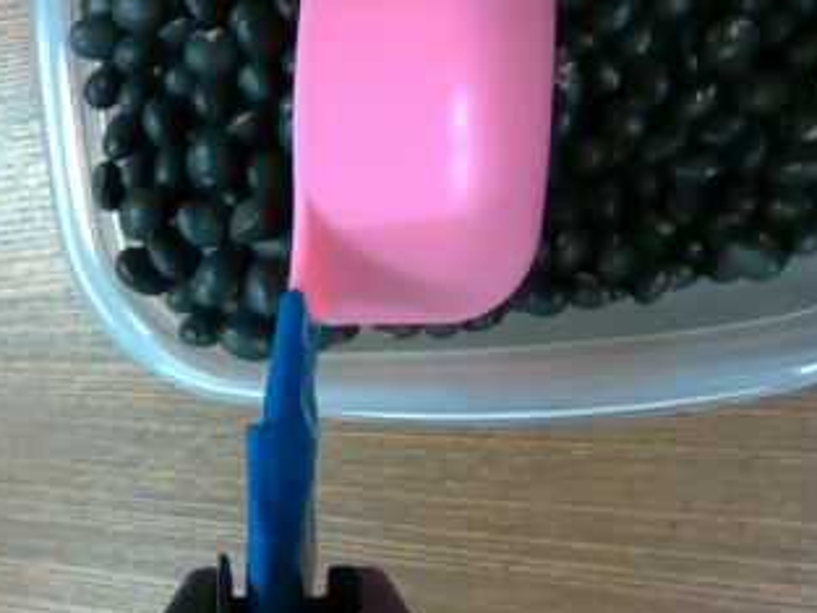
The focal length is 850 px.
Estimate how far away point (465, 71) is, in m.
0.122
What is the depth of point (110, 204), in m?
0.162
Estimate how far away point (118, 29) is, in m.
0.158
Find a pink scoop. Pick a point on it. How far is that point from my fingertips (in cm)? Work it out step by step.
Where the fingertips would meet: at (289, 612), depth ≈ 9.5 cm
Pink scoop: at (424, 58), depth ≈ 12.3 cm
Forward = object depth - fingertip depth = 12.3 - 9.5 = 2.8 cm
Right of the fingertips ≈ 1.9 cm
Down from the fingertips ≈ -7.0 cm
Distance = √(forward² + right² + down²) = √(2.8² + 1.9² + (-7.0)²) = 7.8 cm
